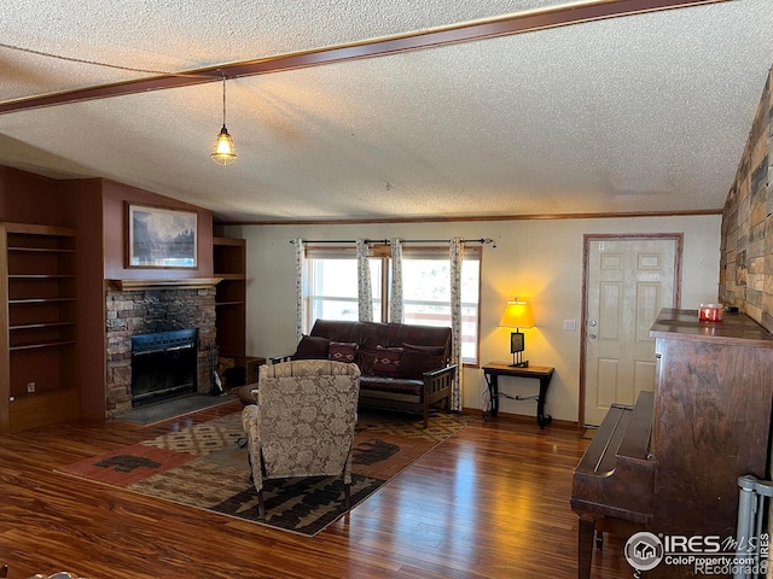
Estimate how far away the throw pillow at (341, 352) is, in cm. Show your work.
Edges: (328, 352), (356, 352)
Physical span ~ 33.2 cm
Span in the image = 356 - 328 = 28 px
Focal length ~ 580 px
Depth = focal length * physical span / span in the image = 580 * 33.2 / 28 = 687.7 cm
